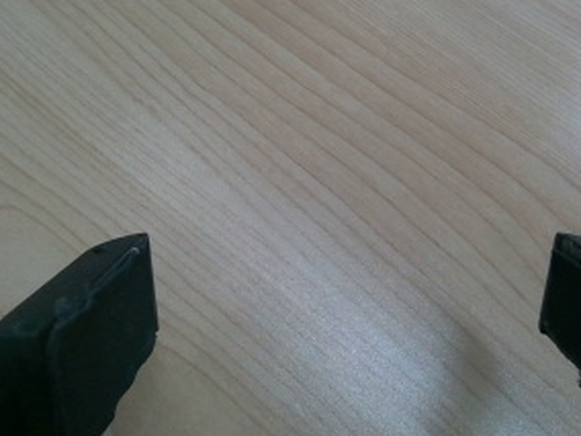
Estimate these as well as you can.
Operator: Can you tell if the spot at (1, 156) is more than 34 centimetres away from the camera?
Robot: Nope
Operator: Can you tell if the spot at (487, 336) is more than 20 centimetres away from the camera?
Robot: Nope
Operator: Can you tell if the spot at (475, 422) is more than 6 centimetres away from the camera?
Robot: Yep
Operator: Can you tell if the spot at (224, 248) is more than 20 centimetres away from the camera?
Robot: Nope
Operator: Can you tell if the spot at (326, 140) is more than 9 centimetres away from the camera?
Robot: Yep
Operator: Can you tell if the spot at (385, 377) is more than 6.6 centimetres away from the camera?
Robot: Yep
